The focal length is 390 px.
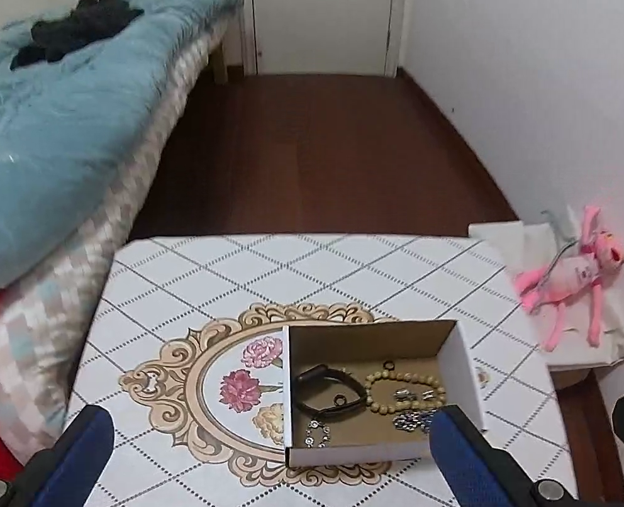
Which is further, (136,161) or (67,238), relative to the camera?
(136,161)

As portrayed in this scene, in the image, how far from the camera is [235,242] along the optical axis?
53.2cm

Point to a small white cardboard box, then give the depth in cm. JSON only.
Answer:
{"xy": [351, 455], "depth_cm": 30.1}

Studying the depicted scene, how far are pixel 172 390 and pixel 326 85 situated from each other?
6.782ft

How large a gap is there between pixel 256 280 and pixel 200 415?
0.187m

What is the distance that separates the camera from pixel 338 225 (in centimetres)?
124.8

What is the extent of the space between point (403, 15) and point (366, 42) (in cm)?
29.7

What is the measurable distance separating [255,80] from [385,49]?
0.820m

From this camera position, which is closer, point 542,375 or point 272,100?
point 542,375

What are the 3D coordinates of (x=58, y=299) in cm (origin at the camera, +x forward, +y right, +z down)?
(43.4, -33.7, 5.4)

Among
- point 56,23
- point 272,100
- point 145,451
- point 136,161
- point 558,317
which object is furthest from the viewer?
point 272,100

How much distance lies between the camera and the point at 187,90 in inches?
42.45

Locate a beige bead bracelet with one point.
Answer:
(399,381)

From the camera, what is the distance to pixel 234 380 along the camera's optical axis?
38.9cm

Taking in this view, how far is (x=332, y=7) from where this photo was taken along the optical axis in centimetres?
191.6

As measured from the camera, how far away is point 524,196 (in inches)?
45.51

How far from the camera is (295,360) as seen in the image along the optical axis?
39.6 centimetres

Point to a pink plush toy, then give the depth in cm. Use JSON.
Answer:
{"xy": [575, 271], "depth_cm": 77.2}

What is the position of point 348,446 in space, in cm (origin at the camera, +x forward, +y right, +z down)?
(28.2, 3.2, 15.3)

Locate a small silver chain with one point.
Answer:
(318, 433)

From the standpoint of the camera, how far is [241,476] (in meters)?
0.317

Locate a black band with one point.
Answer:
[323, 390]
